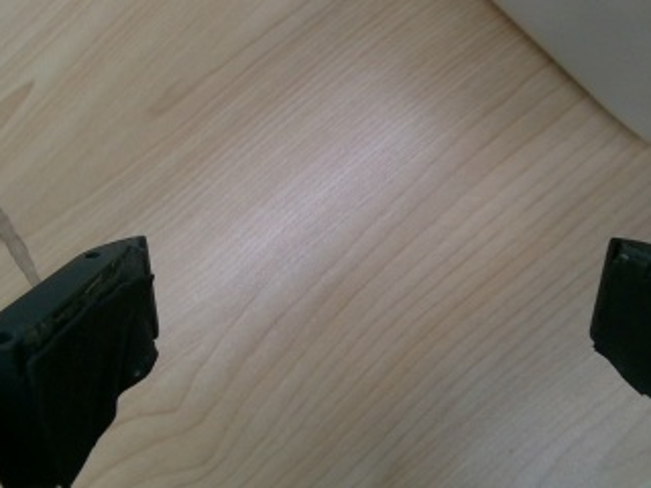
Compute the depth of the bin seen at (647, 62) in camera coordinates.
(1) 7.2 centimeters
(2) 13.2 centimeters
2
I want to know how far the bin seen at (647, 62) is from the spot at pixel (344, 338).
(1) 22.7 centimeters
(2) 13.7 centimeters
2
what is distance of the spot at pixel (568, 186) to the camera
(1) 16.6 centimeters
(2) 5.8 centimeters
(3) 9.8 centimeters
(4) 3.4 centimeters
1
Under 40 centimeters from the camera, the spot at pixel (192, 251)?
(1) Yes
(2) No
1
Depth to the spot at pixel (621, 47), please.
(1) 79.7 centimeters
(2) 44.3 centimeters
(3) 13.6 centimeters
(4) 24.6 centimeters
3
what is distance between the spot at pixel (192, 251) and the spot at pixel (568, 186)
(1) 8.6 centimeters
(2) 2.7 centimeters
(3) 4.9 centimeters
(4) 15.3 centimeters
4
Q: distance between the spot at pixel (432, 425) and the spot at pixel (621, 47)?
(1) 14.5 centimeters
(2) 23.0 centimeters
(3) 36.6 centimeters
1
